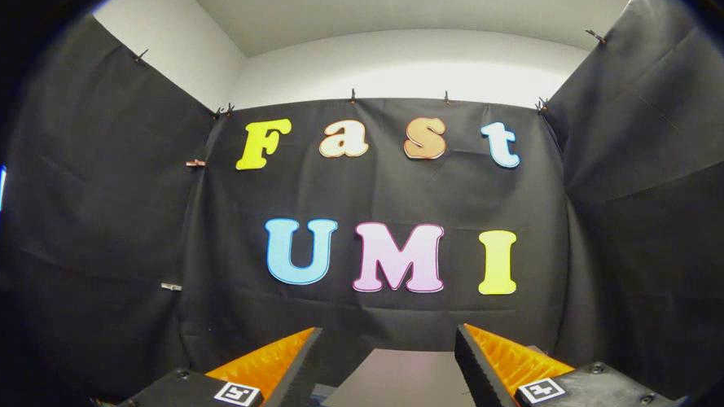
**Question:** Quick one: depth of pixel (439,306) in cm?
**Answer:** 91.3 cm

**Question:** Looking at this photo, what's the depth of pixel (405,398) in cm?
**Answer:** 28.2 cm

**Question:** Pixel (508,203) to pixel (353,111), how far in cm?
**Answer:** 92.4 cm

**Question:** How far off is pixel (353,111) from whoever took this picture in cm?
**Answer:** 132.0 cm

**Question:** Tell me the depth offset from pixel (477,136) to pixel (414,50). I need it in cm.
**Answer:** 44.0 cm

